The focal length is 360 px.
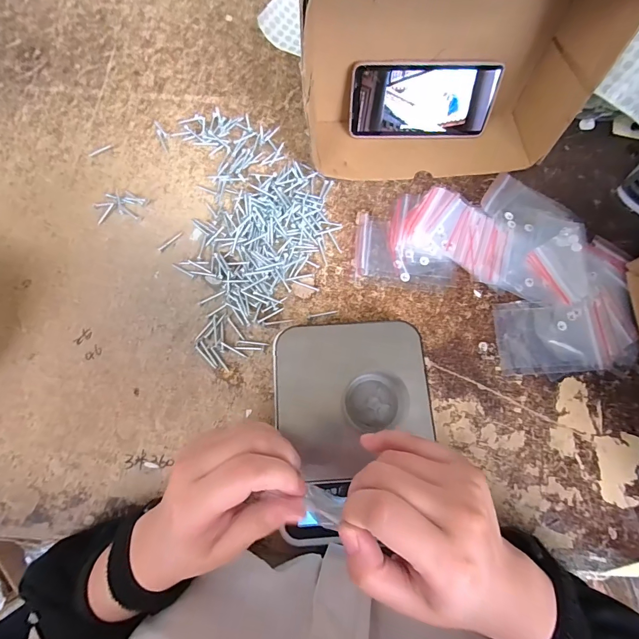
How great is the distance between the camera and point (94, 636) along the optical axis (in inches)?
9.13

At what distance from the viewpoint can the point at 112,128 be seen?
0.45m

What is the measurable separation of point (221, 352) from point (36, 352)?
19.4 cm

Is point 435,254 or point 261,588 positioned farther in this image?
point 435,254

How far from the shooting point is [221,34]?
496mm

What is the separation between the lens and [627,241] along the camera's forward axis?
16.00 inches

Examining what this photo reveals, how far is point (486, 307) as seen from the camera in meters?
0.39

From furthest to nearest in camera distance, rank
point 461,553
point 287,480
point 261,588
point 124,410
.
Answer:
point 124,410
point 261,588
point 287,480
point 461,553

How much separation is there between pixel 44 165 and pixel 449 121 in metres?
0.49

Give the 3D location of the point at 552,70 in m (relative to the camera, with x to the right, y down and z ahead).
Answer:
(0.246, -0.263, 0.376)

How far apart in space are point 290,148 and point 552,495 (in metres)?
0.47

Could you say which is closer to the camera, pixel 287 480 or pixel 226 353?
pixel 287 480

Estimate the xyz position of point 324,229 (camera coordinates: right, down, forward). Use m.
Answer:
(0.005, -0.103, 0.406)

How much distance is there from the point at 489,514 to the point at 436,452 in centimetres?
3.8

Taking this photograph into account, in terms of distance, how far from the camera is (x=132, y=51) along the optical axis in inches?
19.11

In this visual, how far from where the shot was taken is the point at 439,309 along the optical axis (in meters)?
0.39

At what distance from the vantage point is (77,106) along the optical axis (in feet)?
1.50

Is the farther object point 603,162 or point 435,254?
point 603,162

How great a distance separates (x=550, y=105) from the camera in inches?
15.20

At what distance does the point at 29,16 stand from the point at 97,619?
727mm

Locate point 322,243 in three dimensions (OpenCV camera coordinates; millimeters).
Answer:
(3, -87, 405)

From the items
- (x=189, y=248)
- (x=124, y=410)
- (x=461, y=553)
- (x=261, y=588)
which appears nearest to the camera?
(x=461, y=553)

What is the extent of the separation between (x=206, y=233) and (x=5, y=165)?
0.27 m
